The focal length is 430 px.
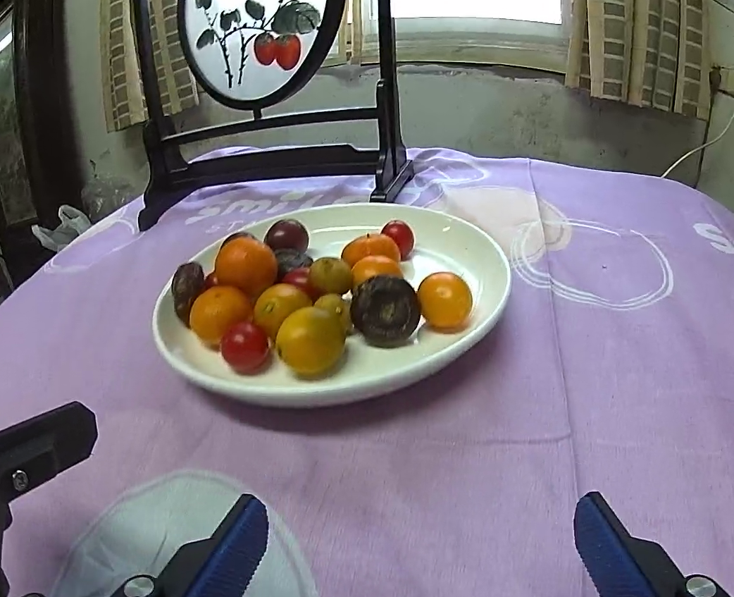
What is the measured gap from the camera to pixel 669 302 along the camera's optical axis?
0.280 meters

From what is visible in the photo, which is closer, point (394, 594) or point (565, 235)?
point (394, 594)

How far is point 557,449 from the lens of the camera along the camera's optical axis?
0.641 feet

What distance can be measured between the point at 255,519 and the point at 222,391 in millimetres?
122

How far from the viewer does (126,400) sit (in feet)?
0.869

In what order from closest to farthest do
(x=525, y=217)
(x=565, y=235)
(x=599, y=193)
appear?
(x=565, y=235), (x=525, y=217), (x=599, y=193)

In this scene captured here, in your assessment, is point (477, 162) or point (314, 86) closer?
point (477, 162)

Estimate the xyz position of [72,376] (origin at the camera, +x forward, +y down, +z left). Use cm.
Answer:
(29.7, 4.9, 24.7)

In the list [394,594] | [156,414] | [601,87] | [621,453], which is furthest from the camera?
[601,87]

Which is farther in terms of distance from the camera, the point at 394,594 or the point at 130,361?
the point at 130,361

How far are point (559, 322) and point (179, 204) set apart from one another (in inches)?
22.04

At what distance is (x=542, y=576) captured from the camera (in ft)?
0.467

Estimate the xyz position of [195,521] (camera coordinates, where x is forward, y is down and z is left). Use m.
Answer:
(0.184, 0.106, 0.090)

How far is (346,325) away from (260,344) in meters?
0.055

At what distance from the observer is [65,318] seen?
0.371 m

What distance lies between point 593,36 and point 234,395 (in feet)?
2.877

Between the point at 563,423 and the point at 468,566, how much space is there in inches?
3.80

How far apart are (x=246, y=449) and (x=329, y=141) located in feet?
3.548

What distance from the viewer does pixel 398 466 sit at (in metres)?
0.202

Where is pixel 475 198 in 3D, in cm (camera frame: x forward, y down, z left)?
(45.8, -11.2, -11.4)

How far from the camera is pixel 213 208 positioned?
545 millimetres

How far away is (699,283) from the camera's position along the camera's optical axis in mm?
298

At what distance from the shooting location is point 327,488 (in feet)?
0.640
